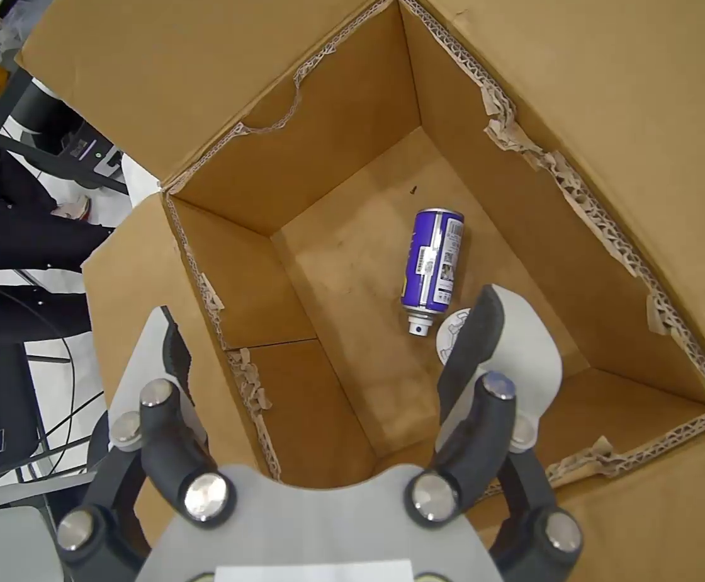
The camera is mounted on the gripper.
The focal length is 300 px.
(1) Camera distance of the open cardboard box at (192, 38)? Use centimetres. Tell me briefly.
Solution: The distance between the lens and the open cardboard box at (192, 38) is 18cm.
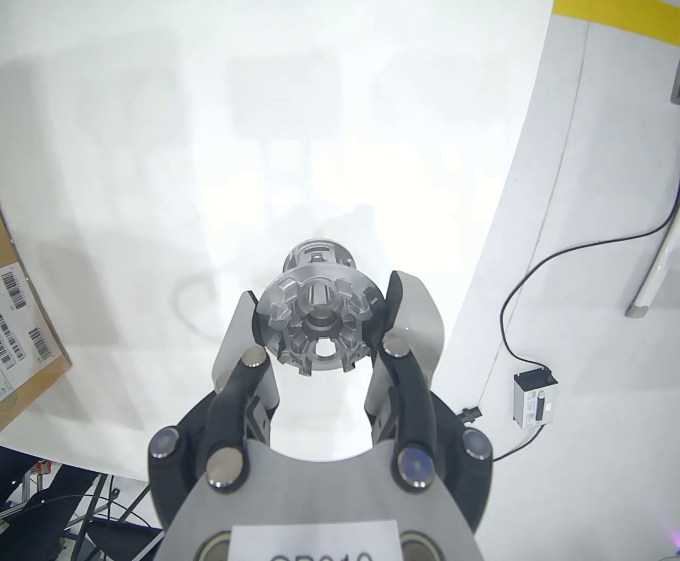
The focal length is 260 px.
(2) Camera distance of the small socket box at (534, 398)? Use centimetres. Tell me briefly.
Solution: The distance between the lens and the small socket box at (534, 398) is 93cm.
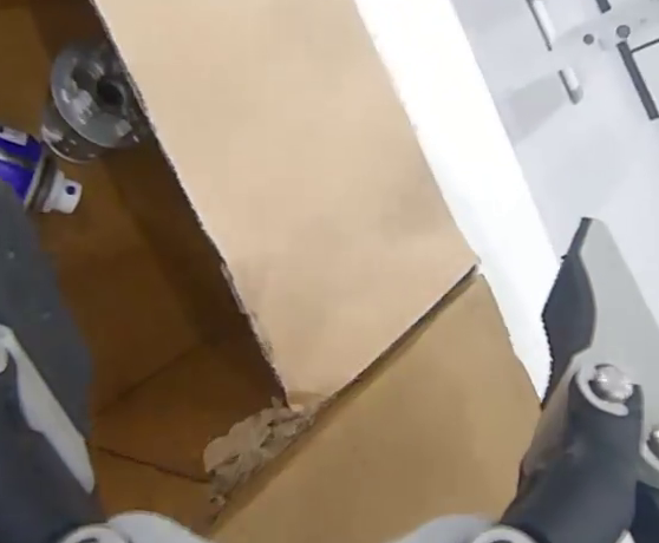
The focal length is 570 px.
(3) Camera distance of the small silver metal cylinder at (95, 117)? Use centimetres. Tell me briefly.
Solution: The distance between the lens and the small silver metal cylinder at (95, 117) is 25cm.
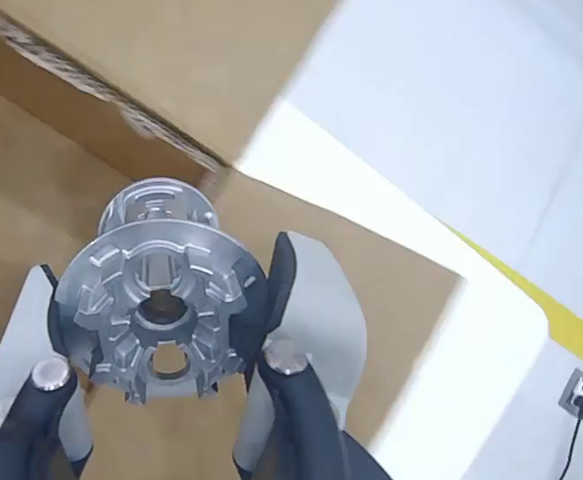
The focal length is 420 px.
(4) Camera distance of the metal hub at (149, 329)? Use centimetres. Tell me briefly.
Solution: The distance between the lens and the metal hub at (149, 329) is 10cm.
